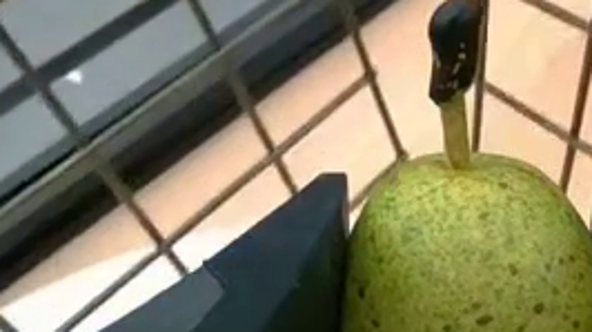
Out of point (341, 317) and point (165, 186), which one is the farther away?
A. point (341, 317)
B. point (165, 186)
B. point (165, 186)
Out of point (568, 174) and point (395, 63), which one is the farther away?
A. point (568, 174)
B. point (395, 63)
B. point (395, 63)
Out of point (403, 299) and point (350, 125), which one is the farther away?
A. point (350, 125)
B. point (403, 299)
A. point (350, 125)
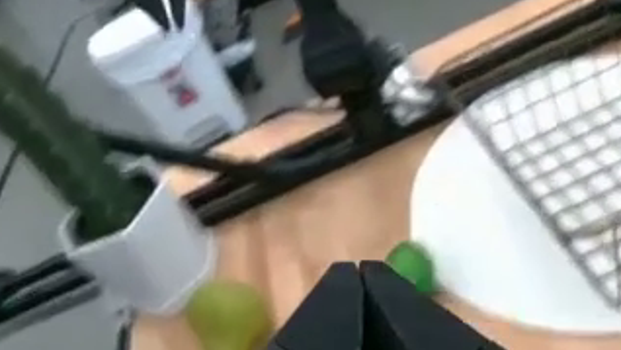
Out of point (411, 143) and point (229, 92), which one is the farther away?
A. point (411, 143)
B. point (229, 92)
B. point (229, 92)
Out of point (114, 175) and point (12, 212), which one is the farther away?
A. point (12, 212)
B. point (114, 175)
A. point (12, 212)
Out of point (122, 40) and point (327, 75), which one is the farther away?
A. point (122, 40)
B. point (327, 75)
A. point (122, 40)
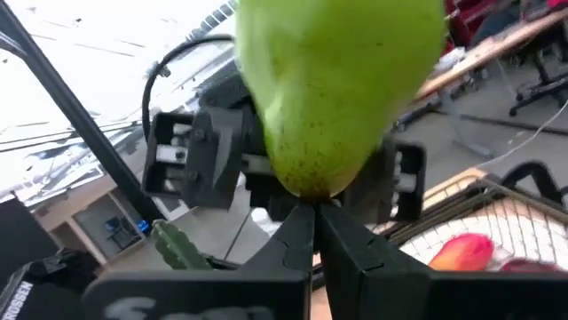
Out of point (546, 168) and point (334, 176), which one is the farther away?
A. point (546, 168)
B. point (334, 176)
A. point (546, 168)
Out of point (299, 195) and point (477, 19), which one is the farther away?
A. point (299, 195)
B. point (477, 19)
B. point (477, 19)
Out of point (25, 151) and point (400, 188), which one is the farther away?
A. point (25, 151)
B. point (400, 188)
A. point (25, 151)
